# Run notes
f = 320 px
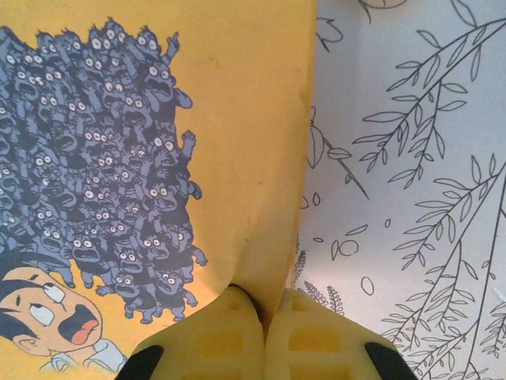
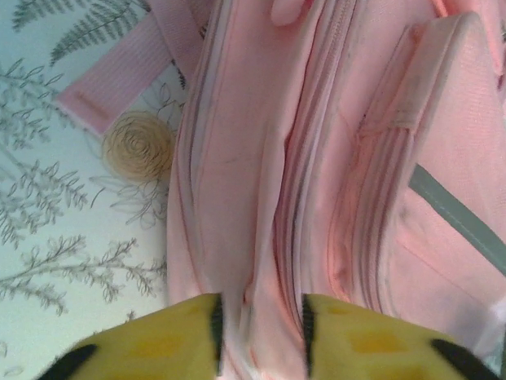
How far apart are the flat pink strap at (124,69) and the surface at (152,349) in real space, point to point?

15 cm

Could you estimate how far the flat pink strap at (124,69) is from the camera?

17 cm

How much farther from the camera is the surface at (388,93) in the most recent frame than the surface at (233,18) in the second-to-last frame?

6 cm

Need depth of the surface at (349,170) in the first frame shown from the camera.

9 cm

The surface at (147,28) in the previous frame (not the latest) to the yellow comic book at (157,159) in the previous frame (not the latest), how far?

3 cm

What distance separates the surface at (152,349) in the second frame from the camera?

7 cm

